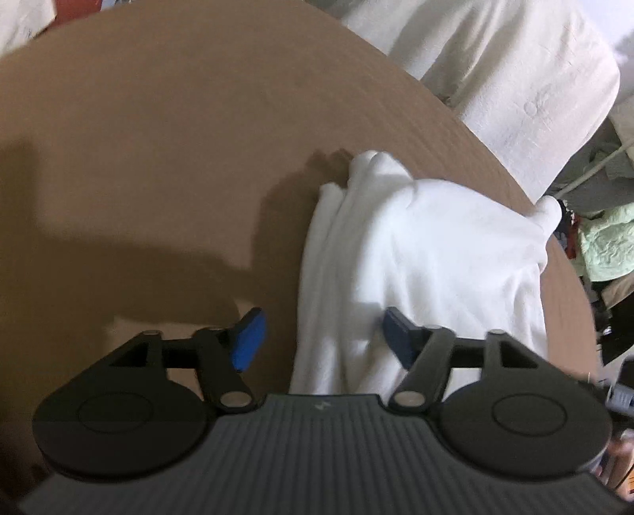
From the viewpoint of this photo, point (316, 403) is 64 millimetres away.
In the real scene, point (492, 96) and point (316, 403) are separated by 767 millimetres, point to point.
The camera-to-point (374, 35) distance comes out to 600 millimetres.
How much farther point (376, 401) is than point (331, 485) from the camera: 21 millimetres.
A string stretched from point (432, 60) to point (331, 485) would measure 827 millimetres.
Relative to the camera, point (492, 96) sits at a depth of 546 millimetres.
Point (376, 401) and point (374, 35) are 829 millimetres apart.
